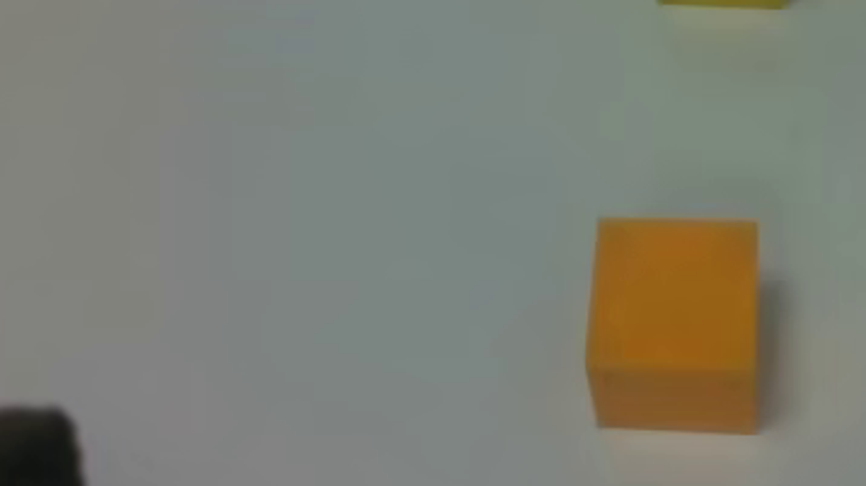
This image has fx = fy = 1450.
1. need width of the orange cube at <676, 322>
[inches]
1.6 inches
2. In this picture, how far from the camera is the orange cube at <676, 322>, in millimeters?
350 millimeters
